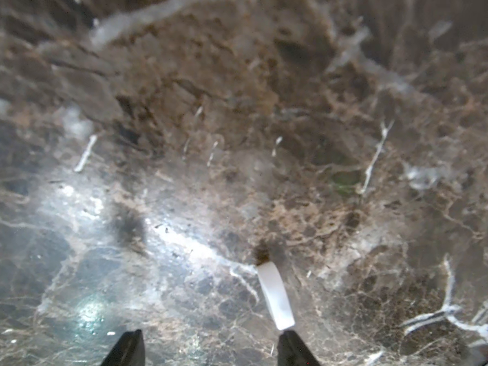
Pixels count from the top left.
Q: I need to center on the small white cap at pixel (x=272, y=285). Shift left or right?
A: right
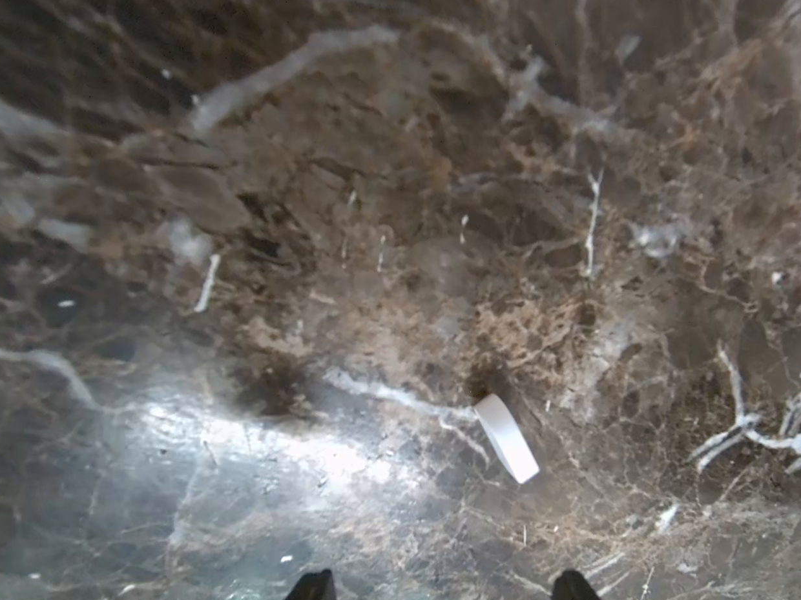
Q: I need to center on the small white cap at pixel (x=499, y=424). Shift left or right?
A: right
